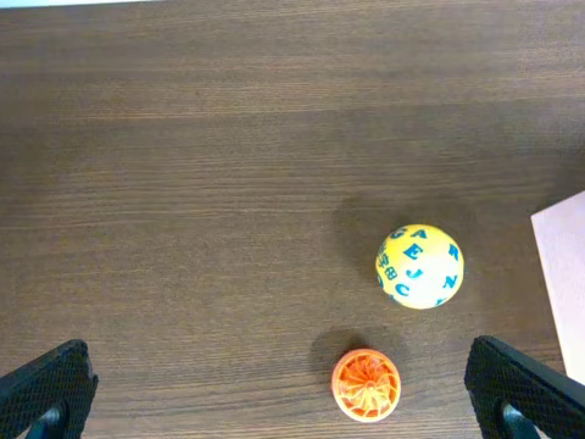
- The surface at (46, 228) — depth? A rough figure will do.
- 0.36 metres.
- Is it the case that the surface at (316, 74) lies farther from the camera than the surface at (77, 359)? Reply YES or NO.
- YES.
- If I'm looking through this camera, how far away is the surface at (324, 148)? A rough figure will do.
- 0.38 metres.
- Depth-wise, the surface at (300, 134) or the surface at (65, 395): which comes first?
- The surface at (65, 395).
